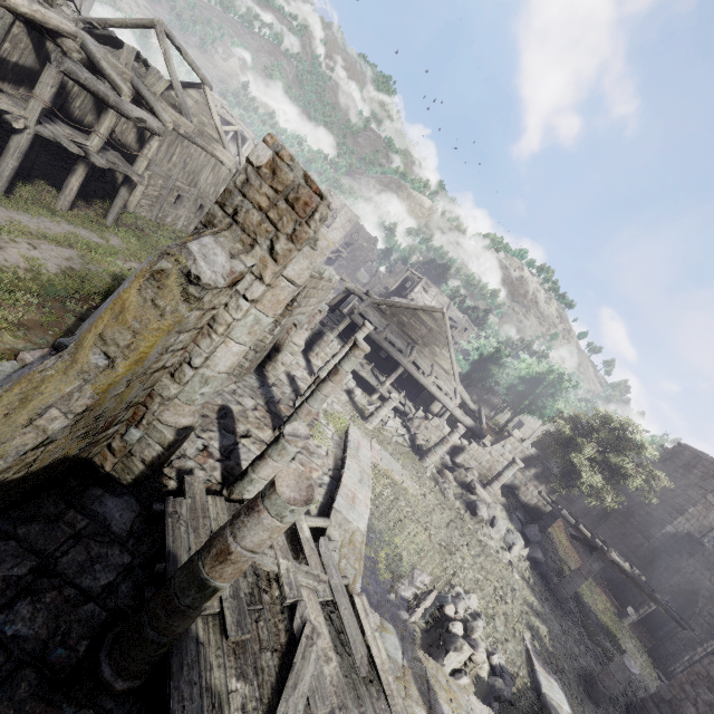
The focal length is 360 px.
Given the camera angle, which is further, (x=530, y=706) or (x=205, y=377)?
(x=530, y=706)

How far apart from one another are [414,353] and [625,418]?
1278 cm

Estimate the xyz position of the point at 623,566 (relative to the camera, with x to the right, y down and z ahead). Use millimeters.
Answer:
(10760, 8459, 14438)

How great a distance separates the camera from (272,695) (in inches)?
196

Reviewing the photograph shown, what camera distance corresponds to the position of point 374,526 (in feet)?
38.3

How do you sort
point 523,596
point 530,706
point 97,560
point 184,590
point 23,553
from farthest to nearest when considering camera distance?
1. point 523,596
2. point 530,706
3. point 97,560
4. point 23,553
5. point 184,590

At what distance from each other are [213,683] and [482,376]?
1290 inches

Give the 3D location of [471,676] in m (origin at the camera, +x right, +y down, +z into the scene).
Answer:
(2.93, 8.19, 9.15)

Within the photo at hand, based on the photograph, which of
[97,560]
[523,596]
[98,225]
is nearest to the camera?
[97,560]

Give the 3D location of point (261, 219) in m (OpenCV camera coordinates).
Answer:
(-1.36, -1.96, 5.08)

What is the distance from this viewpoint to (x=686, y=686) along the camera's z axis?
12352 millimetres

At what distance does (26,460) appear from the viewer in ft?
13.1

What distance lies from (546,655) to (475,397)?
38.7 m

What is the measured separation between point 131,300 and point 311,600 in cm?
594

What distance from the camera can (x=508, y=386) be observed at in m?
32.5

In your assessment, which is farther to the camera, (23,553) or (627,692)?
(627,692)

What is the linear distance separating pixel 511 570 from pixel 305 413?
37.1 ft

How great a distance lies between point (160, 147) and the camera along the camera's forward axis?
18.7 m

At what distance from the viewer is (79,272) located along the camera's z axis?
36.1ft

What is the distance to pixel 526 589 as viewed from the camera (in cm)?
1416

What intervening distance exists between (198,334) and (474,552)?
14.0 m

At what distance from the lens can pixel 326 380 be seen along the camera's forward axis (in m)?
10.6

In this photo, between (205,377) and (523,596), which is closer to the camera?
(205,377)
